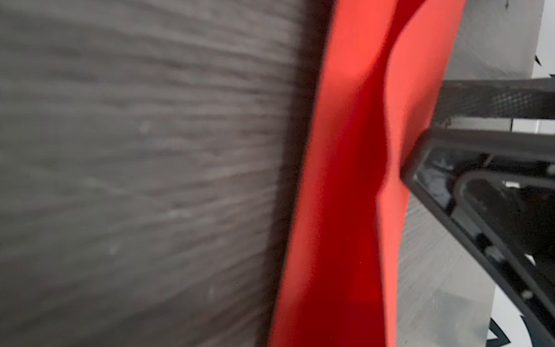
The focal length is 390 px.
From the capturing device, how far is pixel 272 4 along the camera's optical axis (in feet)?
0.23

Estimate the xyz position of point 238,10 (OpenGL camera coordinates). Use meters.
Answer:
(-0.005, 0.023, -0.063)

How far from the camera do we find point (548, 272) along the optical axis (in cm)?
10.1

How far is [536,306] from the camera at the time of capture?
102 millimetres

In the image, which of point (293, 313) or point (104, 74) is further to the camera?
point (293, 313)

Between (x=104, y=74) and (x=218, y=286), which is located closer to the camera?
(x=104, y=74)

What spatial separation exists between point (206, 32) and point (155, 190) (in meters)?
0.02

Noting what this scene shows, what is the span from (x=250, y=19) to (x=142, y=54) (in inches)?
0.80

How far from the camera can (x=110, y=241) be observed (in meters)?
0.05

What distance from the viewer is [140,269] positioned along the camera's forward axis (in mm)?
56

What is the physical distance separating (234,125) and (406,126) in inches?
2.01

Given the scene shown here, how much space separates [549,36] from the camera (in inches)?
20.73

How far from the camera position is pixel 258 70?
69 mm

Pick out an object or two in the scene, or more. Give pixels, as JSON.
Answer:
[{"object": "paper", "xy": [343, 201]}]

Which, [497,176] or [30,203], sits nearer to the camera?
[30,203]

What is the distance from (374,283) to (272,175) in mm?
40

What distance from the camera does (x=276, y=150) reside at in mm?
76

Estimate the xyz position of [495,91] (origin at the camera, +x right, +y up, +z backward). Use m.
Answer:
(0.072, 0.025, -0.121)
